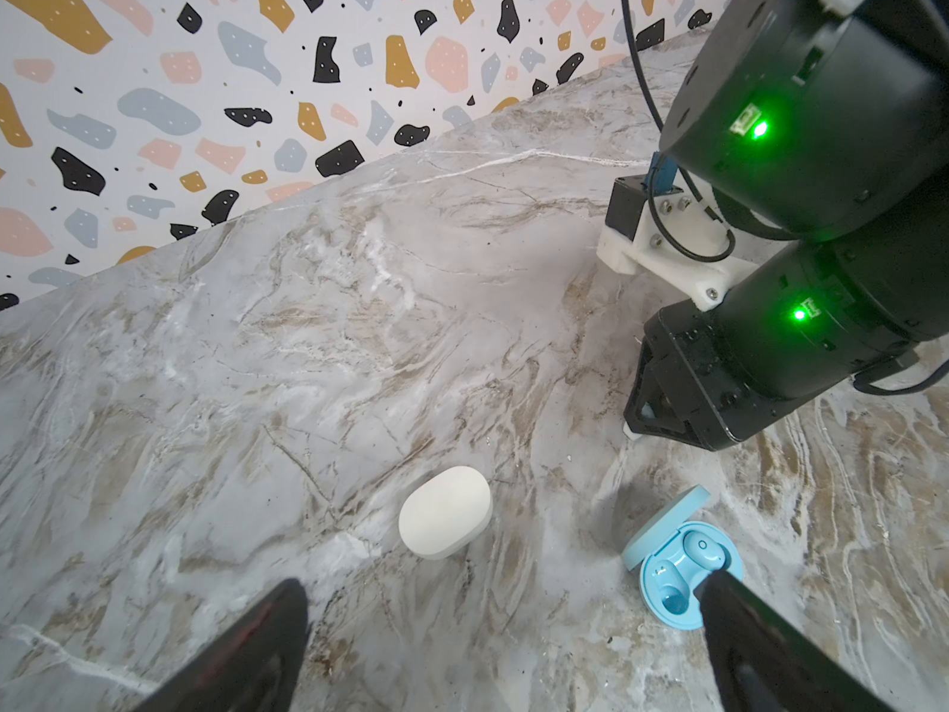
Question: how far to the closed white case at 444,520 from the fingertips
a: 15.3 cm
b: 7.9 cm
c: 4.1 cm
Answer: a

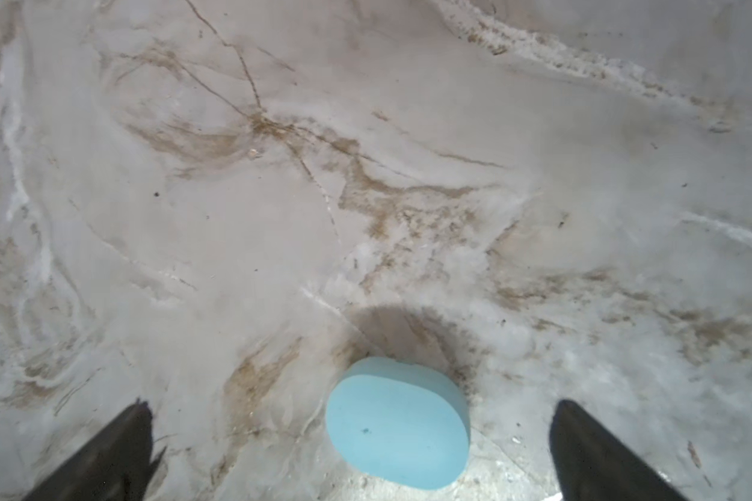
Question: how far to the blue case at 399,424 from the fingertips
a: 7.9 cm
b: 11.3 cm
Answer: a

